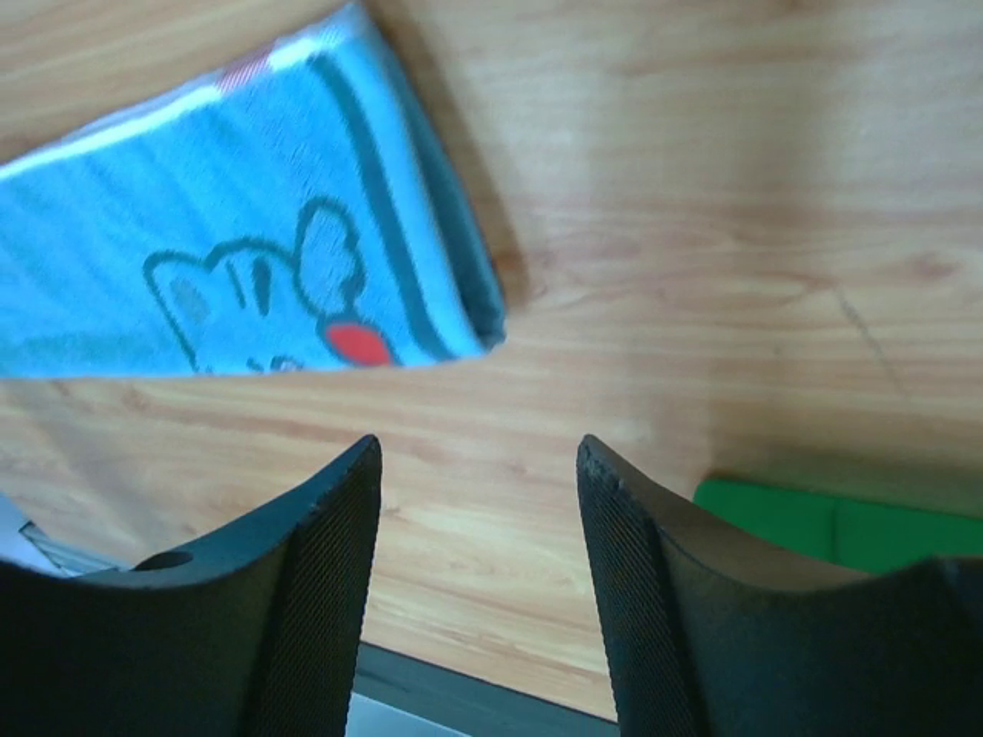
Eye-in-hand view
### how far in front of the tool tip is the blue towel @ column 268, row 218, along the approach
Looks like 11.3 cm.

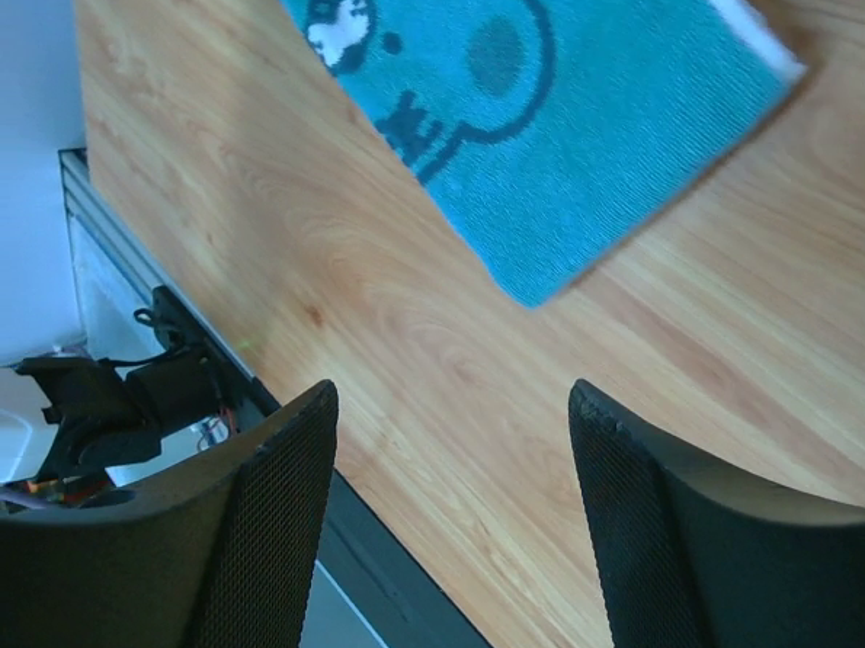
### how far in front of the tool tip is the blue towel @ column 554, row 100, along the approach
Looks like 11.2 cm.

